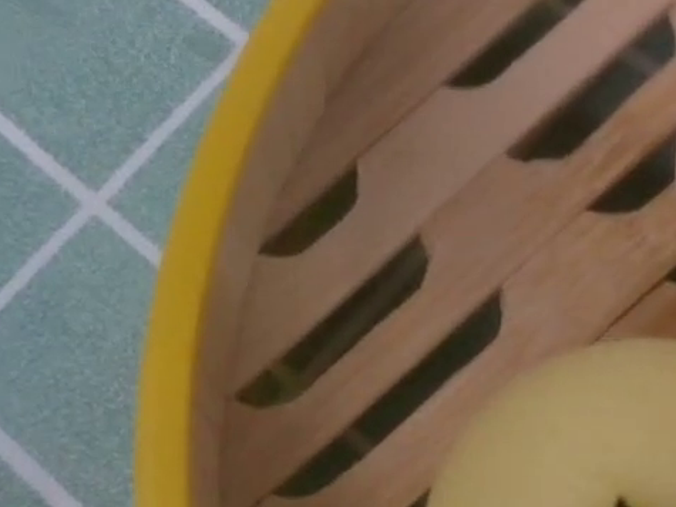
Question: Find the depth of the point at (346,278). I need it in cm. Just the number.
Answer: 18.2

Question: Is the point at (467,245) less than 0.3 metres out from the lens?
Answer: yes

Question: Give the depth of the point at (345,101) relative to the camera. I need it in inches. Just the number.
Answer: 7.4

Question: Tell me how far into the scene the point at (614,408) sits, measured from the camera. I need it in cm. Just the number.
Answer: 12.7

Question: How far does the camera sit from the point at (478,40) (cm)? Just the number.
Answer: 19.2

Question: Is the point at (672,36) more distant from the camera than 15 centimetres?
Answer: yes

